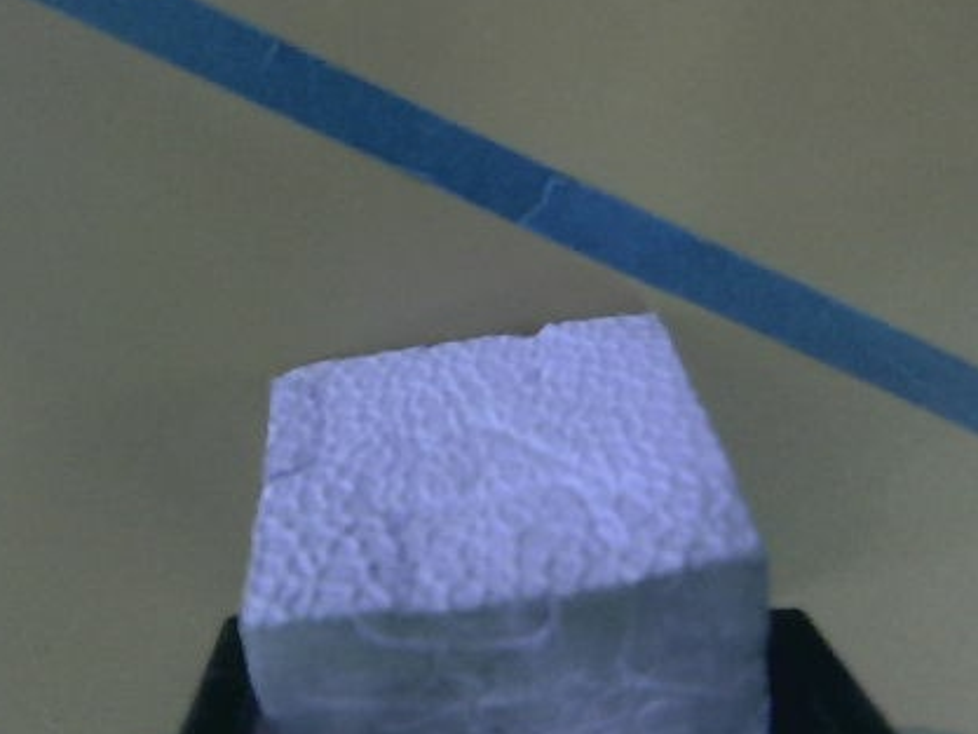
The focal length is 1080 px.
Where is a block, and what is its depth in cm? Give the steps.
Location: (500, 563)
Edge pixels: (243, 599), (765, 570)
Span in the image = √((765 − 243)² + (599 − 570)²) = 523 px
Actual span ≈ 5.7 cm
Distance = focal length × actual span ÷ span in the image = 1080 × 5.7 ÷ 523 = 11.8 cm
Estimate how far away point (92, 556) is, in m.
0.18
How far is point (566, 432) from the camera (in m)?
0.14
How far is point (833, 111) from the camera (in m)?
0.15
